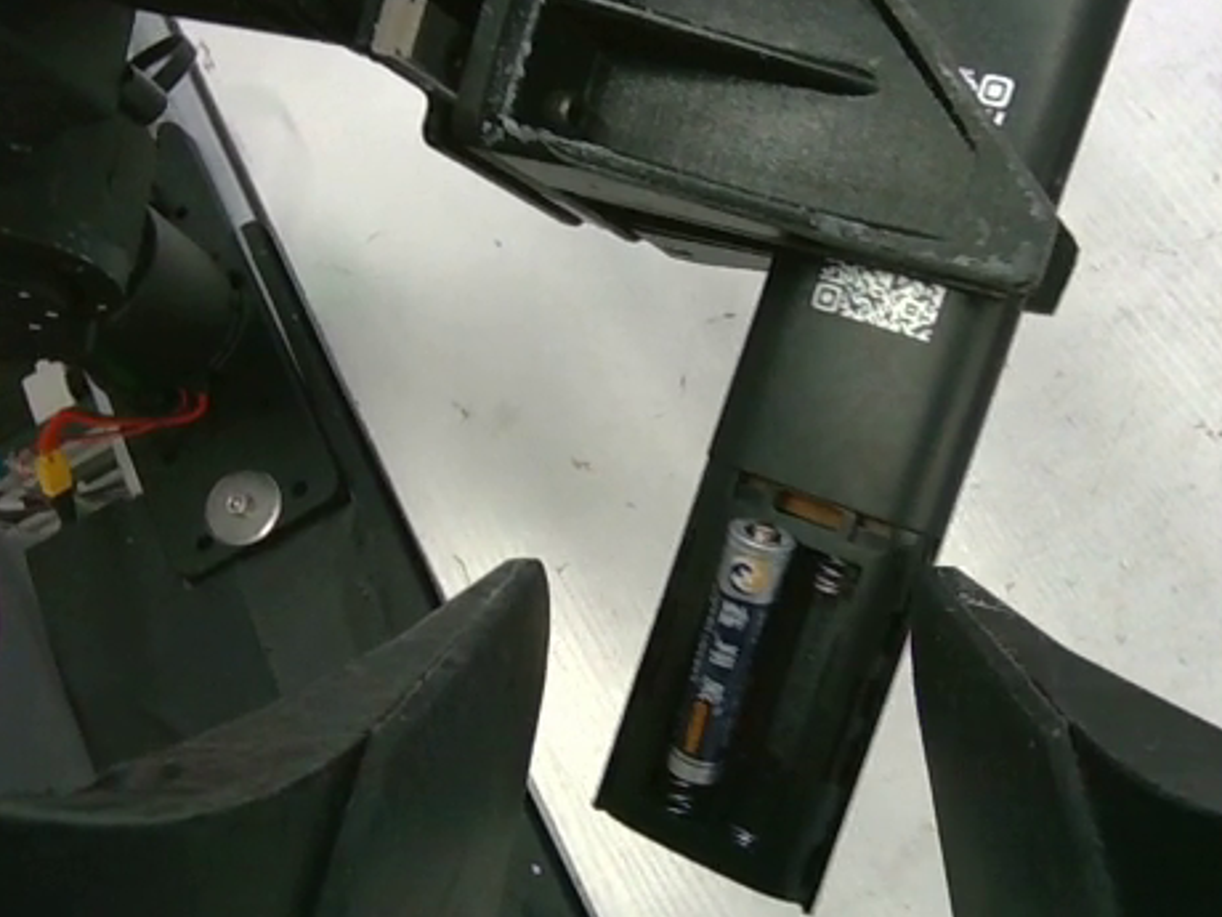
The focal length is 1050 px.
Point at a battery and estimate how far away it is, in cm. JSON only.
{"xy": [761, 551], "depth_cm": 15.8}
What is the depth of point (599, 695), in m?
0.36
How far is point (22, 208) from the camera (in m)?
0.28
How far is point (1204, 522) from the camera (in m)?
0.35
